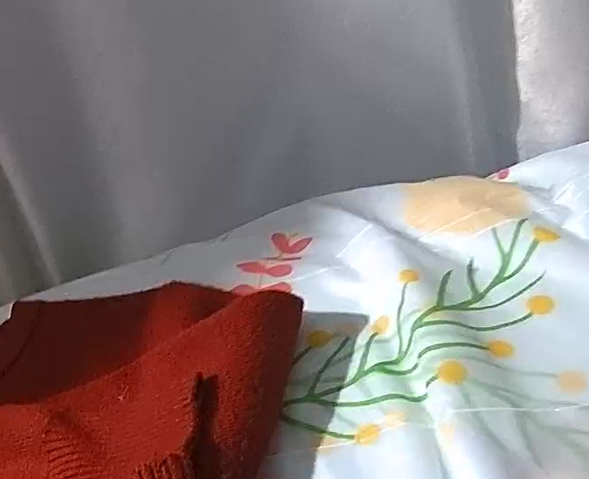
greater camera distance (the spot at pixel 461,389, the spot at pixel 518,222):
The spot at pixel 518,222.
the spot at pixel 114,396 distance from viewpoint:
262 mm.
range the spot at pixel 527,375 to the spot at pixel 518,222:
98 mm.
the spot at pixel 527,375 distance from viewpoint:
233 mm.
